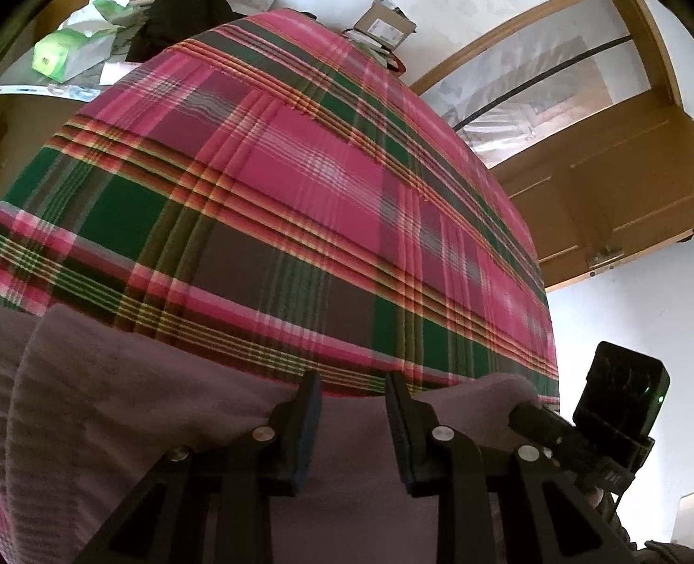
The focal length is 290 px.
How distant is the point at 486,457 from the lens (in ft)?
0.219

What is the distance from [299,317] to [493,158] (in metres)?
2.024

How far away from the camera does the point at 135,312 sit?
0.096 metres

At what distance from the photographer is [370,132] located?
26.1cm

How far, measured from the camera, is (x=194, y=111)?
14.3 cm

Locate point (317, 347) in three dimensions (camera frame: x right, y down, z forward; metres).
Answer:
(-0.015, 0.034, 0.146)

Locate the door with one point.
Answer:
(615,200)

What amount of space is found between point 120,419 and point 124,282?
0.057 metres

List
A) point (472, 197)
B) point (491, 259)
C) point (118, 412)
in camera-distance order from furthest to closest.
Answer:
point (472, 197) > point (491, 259) > point (118, 412)

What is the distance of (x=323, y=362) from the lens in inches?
5.70

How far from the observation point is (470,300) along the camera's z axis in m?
0.270

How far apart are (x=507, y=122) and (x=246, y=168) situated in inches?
74.40

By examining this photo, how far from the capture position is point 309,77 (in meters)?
0.235

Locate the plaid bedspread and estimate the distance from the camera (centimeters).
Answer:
(282,200), 16.4 centimeters

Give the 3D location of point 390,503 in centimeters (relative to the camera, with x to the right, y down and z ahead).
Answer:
(2.4, 12.1, 12.2)

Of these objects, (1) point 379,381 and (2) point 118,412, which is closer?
(2) point 118,412

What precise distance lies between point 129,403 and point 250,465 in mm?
65

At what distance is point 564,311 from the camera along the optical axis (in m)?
1.119

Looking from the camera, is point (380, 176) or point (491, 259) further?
point (491, 259)
